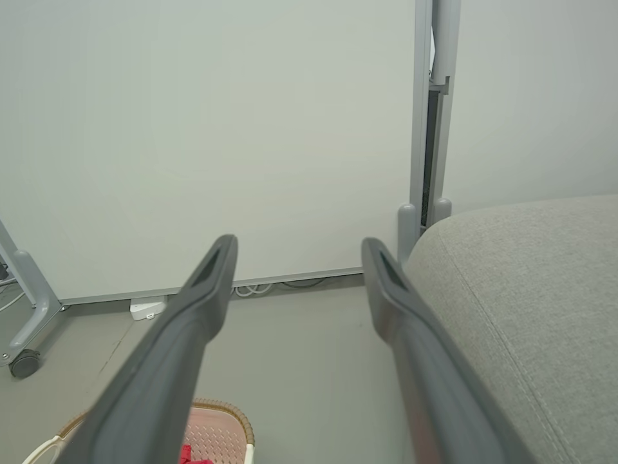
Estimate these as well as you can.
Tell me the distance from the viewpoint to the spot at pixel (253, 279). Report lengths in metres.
0.808 m
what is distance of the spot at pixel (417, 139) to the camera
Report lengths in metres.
0.647 m
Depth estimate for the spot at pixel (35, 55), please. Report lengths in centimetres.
53.7 cm
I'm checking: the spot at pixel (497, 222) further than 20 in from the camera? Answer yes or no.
no
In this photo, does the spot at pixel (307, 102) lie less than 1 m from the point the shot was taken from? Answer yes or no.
yes
